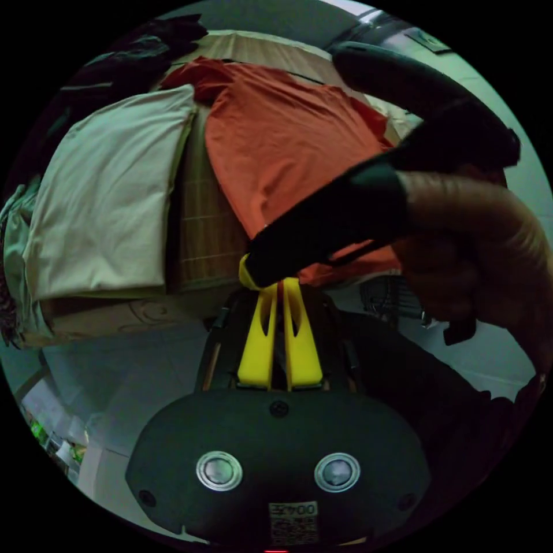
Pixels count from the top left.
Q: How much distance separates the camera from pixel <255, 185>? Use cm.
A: 36.1 cm
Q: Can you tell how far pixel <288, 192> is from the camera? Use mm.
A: 394 mm
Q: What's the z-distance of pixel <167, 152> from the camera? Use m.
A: 0.213 m
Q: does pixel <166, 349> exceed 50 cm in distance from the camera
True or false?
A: True
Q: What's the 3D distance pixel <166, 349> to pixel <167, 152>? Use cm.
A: 109.7 cm
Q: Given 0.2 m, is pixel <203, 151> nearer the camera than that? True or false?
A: False
